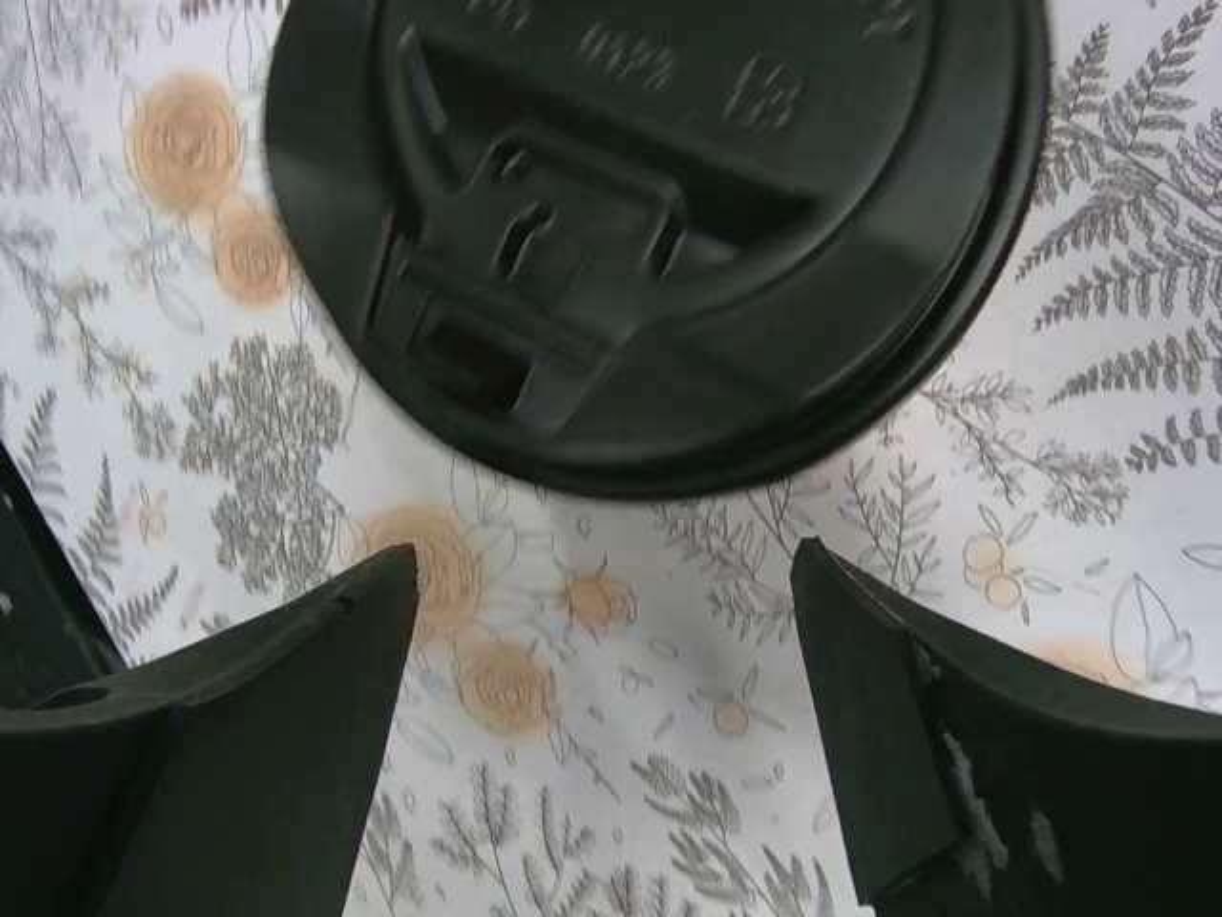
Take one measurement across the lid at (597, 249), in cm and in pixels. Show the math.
Physical size ≈ 7.5 cm
Opposite edges: (296, 249), (1007, 249)
Size in pixels = 1007 − 296 = 711 px
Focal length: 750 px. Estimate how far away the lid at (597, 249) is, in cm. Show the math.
Distance = focal length × physical size ÷ size in pixels = 750 × 7.5 ÷ 711 = 7.9 cm
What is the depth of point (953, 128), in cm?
7.0
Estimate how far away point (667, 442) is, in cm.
7.5
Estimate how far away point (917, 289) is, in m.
0.071
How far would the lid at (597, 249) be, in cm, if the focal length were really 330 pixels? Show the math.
Distance = focal length × physical size ÷ size in pixels = 330 × 7.5 ÷ 711 = 3.5 cm
